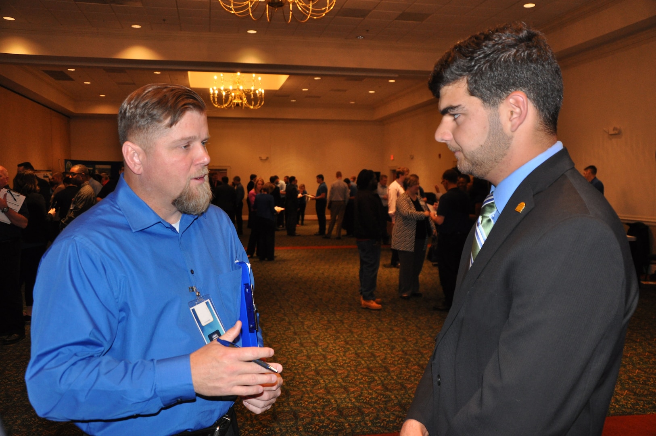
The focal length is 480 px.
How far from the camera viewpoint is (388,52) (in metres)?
10.8

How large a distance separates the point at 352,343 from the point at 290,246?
7.17 m

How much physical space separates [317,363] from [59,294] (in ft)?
11.1

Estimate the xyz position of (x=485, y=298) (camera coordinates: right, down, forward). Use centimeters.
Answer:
(36, 19, 110)

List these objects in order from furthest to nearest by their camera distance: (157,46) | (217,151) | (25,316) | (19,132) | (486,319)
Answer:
(217,151)
(19,132)
(157,46)
(25,316)
(486,319)

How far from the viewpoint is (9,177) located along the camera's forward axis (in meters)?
12.3

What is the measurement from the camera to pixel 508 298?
41.4 inches

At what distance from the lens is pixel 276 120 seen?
20.0m

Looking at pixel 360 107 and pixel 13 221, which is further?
pixel 360 107

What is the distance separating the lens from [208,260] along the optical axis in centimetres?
151

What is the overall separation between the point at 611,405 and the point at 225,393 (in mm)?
3416

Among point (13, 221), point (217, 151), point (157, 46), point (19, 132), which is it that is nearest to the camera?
point (13, 221)

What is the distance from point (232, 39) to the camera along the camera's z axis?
396 inches

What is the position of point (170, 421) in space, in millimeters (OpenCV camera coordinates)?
(-437, 564, 1320)

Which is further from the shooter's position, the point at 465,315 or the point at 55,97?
the point at 55,97

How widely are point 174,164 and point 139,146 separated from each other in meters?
0.12

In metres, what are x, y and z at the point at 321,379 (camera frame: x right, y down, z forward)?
(-0.06, 1.33, 3.95)

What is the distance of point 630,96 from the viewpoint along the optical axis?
7.98 meters

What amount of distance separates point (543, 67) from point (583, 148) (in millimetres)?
9166

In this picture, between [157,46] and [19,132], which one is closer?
[157,46]

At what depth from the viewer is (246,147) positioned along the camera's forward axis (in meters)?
19.9

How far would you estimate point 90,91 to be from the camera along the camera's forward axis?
51.4ft

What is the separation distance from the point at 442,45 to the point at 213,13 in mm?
5094
